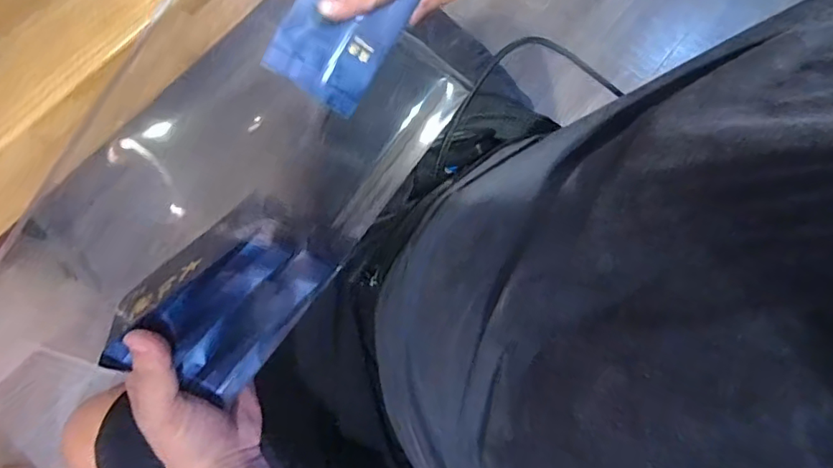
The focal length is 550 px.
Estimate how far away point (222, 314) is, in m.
0.343
